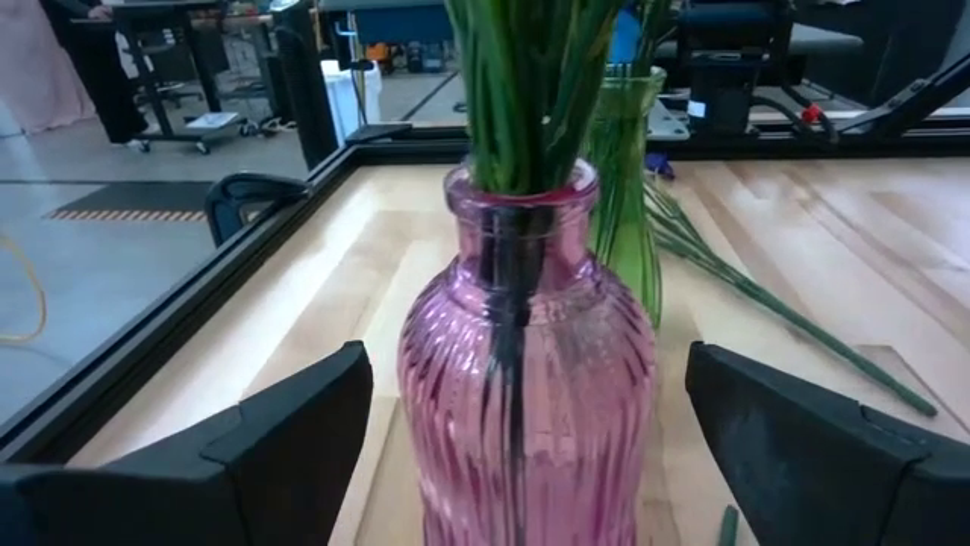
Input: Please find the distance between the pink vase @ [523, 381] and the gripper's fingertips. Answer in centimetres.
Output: 1.4cm.
